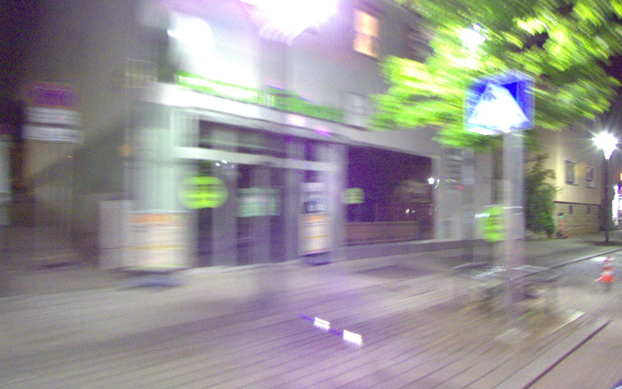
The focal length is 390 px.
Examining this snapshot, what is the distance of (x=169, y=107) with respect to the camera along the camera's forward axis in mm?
6797

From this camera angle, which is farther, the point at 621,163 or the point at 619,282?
the point at 621,163

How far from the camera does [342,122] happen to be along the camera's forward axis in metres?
9.67

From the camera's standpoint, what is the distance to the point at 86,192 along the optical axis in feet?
33.8

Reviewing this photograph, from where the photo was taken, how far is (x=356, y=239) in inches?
411

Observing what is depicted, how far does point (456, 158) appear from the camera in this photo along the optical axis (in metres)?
13.3

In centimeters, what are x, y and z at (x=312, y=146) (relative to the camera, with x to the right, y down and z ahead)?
(4, -126, 1056)

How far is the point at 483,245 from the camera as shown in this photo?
14.0 m

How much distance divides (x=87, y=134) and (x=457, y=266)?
1003 cm

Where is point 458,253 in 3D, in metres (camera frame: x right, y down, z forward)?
(4.34, 1.67, 11.31)

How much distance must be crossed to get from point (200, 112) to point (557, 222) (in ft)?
63.1

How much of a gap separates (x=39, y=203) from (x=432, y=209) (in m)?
15.6

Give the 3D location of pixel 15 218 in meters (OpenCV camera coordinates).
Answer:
(-8.95, 0.71, 11.54)

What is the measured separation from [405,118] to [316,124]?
121 inches

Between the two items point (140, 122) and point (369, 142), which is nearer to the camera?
point (140, 122)

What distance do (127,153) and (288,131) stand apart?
3.15 meters

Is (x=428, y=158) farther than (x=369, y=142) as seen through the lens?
Yes

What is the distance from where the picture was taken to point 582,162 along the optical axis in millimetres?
22324

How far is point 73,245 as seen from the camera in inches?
329

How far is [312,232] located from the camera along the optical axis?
9.06 m

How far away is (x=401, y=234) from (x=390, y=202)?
235 centimetres

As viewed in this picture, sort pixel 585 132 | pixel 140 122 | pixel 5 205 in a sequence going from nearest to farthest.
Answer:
1. pixel 140 122
2. pixel 5 205
3. pixel 585 132

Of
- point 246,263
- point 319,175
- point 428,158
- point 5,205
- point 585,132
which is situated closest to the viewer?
point 246,263
